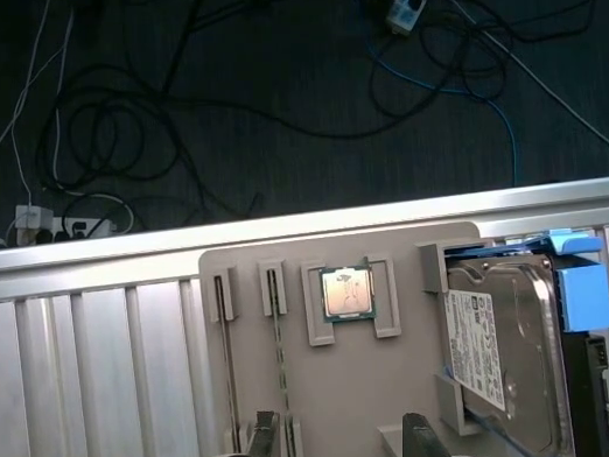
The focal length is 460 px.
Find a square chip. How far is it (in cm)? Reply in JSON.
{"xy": [347, 286], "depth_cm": 32.4}
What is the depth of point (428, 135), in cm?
116.7
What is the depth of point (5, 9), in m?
1.167
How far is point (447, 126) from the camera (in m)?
1.169
